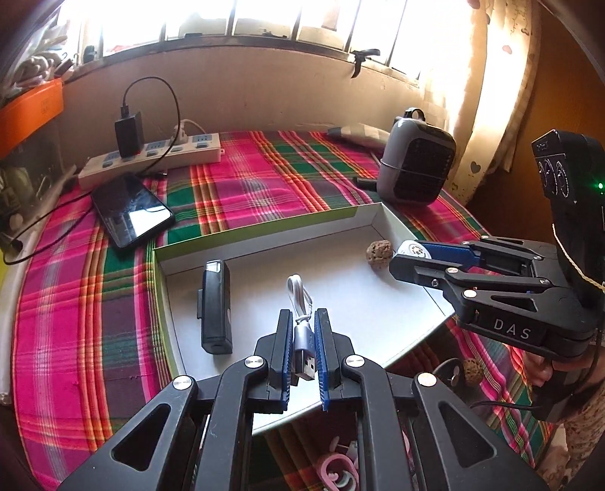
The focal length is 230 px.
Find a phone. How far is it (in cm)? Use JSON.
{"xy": [133, 215], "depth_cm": 21.0}
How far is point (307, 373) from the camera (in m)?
0.099
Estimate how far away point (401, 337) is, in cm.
18.4
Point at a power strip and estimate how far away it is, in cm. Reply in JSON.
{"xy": [202, 148], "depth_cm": 30.4}
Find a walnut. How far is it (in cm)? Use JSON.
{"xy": [379, 253], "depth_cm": 21.5}
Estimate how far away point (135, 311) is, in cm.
15.3
